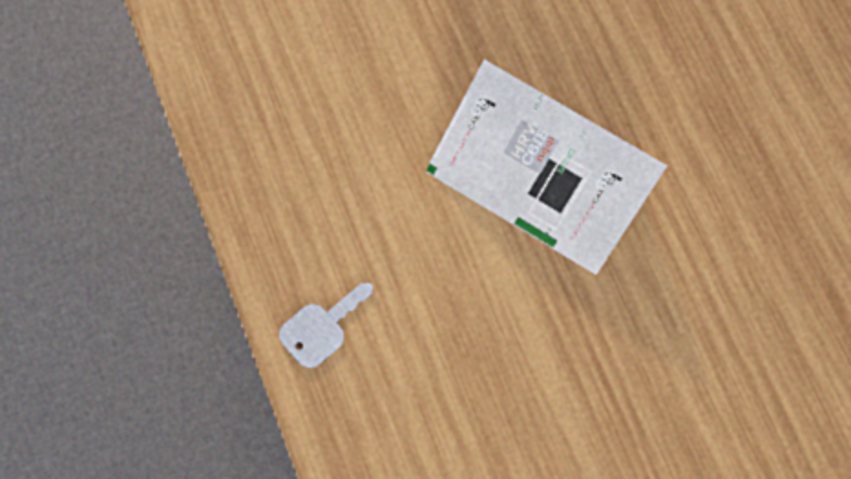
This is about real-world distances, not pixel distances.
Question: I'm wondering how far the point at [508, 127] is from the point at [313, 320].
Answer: about 12.9 cm

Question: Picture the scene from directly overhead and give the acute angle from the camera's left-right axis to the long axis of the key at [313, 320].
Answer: about 43 deg

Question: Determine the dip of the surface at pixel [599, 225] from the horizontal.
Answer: about 44 deg

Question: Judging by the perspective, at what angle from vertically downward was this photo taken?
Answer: about 20 deg

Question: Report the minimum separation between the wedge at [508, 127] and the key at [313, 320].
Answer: about 6.3 cm

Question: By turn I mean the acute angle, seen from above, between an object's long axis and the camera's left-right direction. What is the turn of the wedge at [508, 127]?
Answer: about 32 deg

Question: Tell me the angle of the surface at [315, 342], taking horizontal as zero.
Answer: about 0 deg

